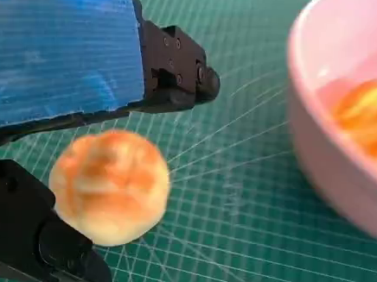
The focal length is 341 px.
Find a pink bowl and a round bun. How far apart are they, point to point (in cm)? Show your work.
Pink bowl: pixel (353, 117), depth ≈ 20.7 cm
Round bun: pixel (111, 185), depth ≈ 19.7 cm
Gap in the image plane ≈ 15.3 cm
Depth gap = 20.7 - 19.7 = 1.0 cm
Total distance = √(gap in the image plane² + depth gap²) = √(15.3² + 1.0²) = 15.3 cm
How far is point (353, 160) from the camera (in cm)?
13.7
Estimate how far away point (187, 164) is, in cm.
25.5
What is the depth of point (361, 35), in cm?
23.9
